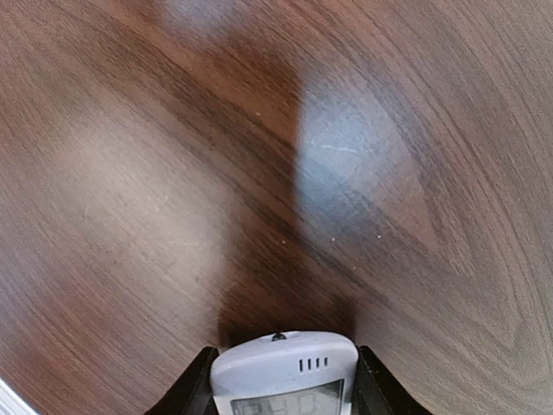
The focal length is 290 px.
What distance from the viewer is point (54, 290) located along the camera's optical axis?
98 mm

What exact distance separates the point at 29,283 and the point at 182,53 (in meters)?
0.12

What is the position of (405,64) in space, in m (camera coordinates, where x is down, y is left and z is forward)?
(-0.043, -0.038, 0.077)

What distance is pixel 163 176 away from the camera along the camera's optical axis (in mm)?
86

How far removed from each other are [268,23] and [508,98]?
86 millimetres

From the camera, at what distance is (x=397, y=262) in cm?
9.2

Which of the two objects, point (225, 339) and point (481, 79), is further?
point (225, 339)

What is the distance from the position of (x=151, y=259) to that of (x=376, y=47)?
10.0cm

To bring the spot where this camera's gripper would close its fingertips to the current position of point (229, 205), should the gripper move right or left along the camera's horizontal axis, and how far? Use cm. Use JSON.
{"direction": "left", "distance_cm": 1.7}

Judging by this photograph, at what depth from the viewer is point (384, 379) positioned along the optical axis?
67 mm

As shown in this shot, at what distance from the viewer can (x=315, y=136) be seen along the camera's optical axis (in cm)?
8.3

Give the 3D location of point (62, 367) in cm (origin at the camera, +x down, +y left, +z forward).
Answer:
(8.7, 11.7, 11.0)

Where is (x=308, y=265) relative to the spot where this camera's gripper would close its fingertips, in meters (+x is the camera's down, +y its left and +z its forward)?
(-0.035, -0.007, 0.000)

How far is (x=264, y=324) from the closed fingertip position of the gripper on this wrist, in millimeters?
16

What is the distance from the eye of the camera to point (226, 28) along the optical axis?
0.08m

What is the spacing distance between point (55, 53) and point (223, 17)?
0.07 m

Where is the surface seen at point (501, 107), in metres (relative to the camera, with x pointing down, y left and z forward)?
(-0.034, -0.077, 0.079)

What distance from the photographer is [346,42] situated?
0.08 meters

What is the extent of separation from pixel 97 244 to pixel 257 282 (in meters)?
0.06

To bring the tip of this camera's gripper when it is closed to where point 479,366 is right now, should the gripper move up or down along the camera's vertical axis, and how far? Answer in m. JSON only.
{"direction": "down", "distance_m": 0.023}

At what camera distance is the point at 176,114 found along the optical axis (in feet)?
0.27

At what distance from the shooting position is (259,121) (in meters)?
0.08

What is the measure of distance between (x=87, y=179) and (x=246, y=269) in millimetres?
64
